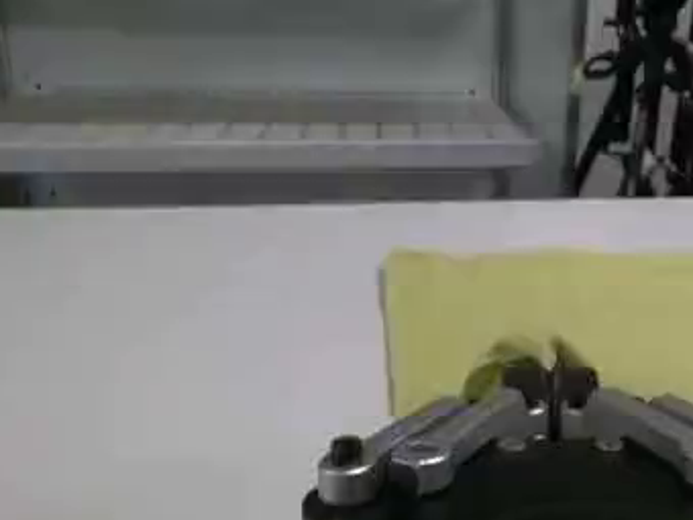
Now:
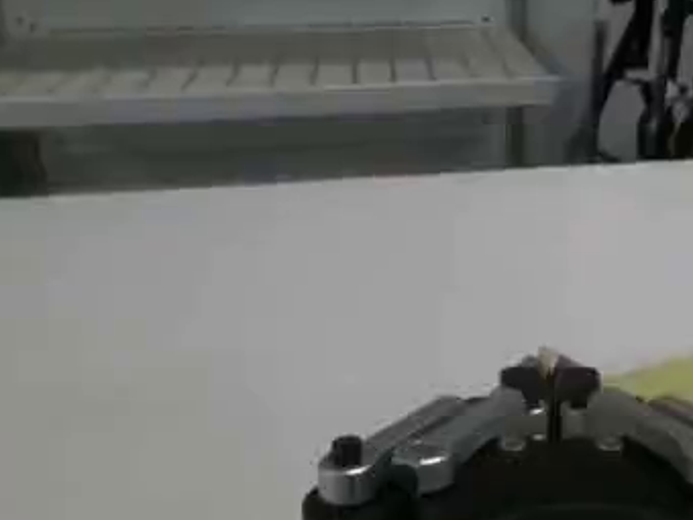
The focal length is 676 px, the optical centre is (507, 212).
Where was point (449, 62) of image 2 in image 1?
[435, 125]
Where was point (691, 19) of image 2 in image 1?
[666, 91]
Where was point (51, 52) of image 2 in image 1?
[55, 107]
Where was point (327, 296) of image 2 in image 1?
[287, 297]
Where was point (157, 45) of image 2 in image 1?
[157, 104]
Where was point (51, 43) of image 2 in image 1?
[55, 100]
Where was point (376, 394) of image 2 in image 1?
[322, 374]
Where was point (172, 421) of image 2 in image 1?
[123, 389]
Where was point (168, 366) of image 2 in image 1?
[126, 346]
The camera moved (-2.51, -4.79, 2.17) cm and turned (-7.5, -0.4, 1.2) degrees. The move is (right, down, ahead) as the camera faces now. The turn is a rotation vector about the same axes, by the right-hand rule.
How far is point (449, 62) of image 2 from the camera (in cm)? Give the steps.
Same point in image 1: (435, 125)
Lens distortion: small
With the camera's turn undone = (435, 125) rotated by (7.5, 0.4, -1.2) degrees = (435, 35)
Disparity in y = 35 - 62 = -27 px
Pixels from centre = 35 - 212 = -177 px
Depth = (focal length * move down - pixels from centre * move ahead) / disparity = (676 * (-4.79) - (-177) * 2.17) / (-27) = (-3238.04 - (-384.09)) / (-27) = -2853.95 / (-27) = 105.7 cm
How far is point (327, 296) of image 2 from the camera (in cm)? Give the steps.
Same point in image 1: (287, 297)
Lens distortion: small
With the camera's turn undone = (287, 297) rotated by (7.5, 0.4, -1.2) degrees = (295, 212)
Disparity in y = 212 - 296 = -84 px
Pixels from centre = 212 - 212 = 0 px
Depth = (focal length * move down - pixels from centre * move ahead) / disparity = (676 * (-4.79) - 0 * 2.17) / (-84) = (-3238.04 - 0) / (-84) = -3238.04 / (-84) = 38.5 cm
